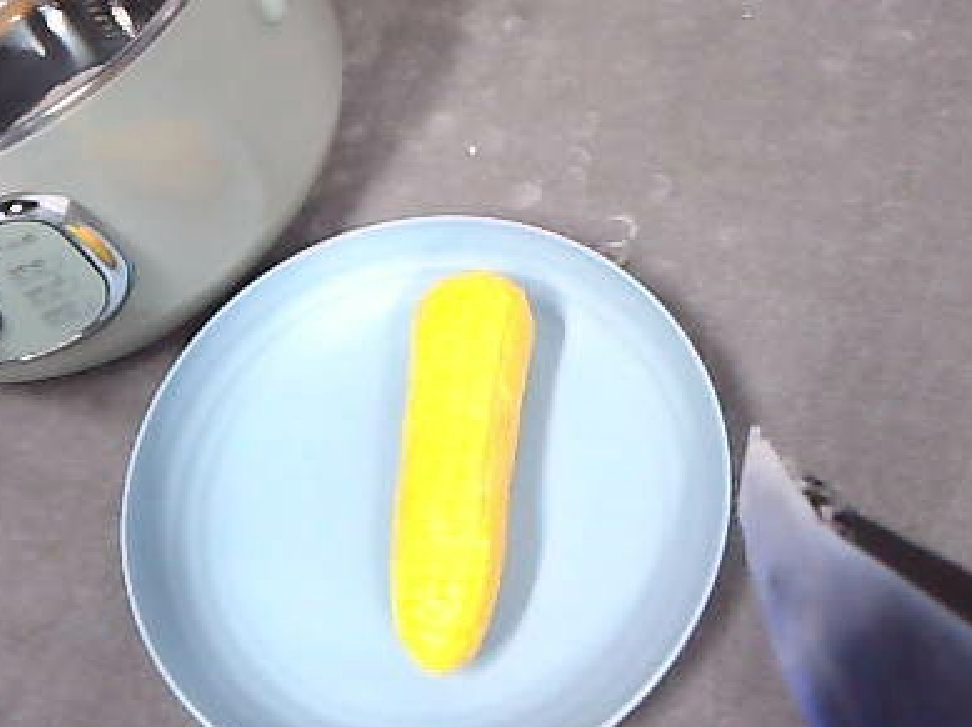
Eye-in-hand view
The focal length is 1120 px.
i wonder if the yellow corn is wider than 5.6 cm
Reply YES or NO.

NO

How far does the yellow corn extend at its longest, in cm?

13.2 cm

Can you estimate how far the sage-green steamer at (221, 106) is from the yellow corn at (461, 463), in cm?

14.3 cm

